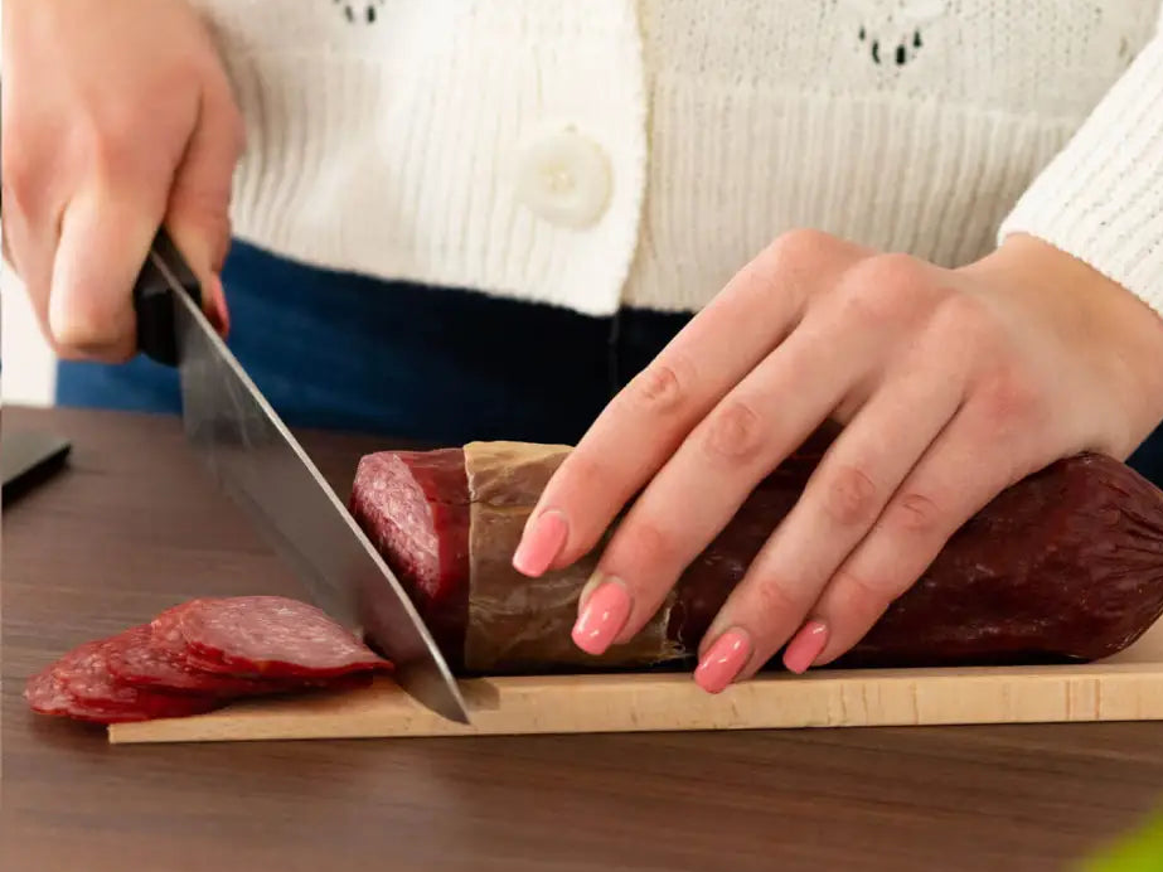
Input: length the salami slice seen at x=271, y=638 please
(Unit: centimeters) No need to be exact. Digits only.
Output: 6
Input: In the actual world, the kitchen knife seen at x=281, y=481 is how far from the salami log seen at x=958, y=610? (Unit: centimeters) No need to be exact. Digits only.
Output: 20
